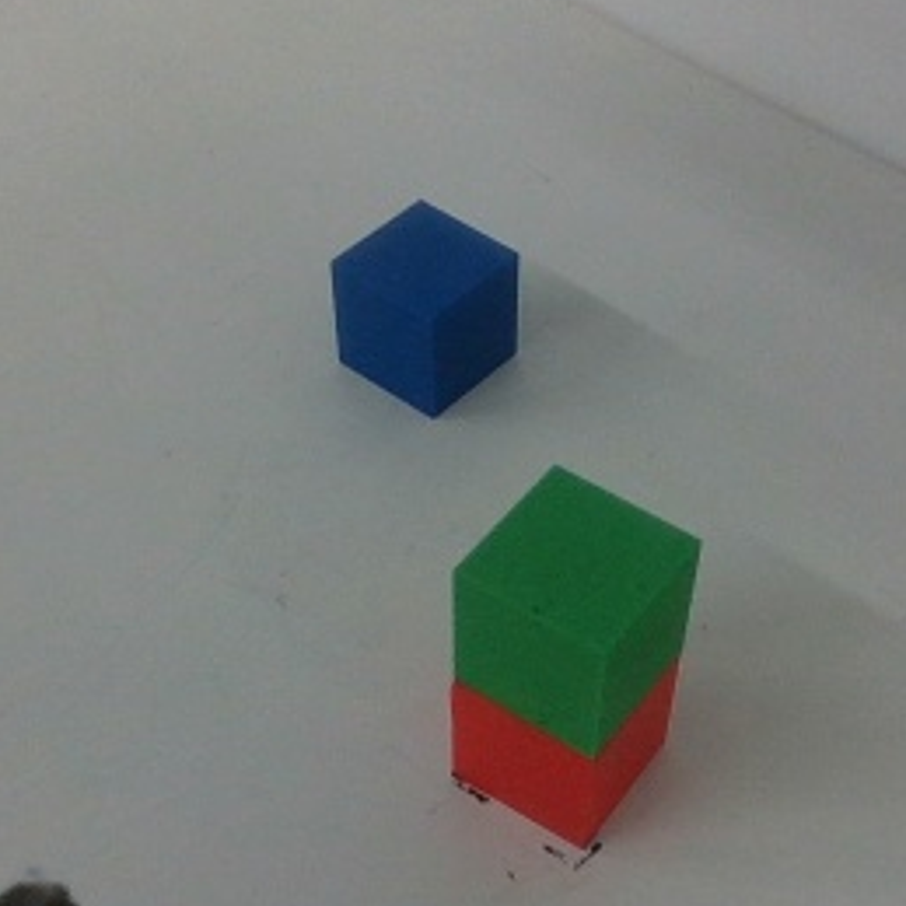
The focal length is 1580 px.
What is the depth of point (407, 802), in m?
0.50
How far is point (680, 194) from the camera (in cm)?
71.0
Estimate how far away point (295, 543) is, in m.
0.56
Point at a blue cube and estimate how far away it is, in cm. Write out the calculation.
Position in the image: (428, 274)
Edge pixels: (377, 384), (470, 228)
Span in the image = sqrt((470 - 377)^2 + (384 - 228)^2) = 182 px
Real span ≈ 6.9 cm
Distance = focal length * real span / span in the image = 1580 * 6.9 / 182 = 59.9 cm
